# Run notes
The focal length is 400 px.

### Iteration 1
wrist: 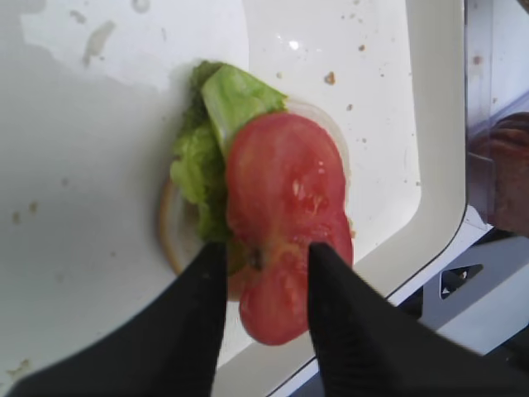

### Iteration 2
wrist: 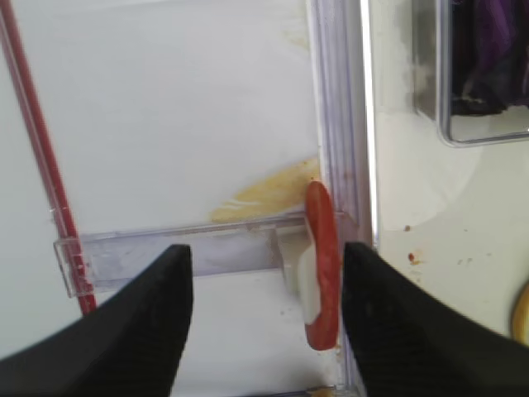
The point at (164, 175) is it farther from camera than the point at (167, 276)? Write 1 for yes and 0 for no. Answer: 1
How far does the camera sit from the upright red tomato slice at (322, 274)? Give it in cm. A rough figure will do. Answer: 21 cm.
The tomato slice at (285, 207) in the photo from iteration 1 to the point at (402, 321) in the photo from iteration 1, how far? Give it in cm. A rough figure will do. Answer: 6 cm.
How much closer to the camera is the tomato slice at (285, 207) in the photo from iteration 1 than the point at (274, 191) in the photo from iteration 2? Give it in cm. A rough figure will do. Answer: 12 cm.
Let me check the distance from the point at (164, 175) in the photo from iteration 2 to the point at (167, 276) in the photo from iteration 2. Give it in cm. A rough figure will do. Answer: 15 cm.
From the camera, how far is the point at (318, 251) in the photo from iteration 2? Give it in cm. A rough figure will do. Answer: 21 cm.
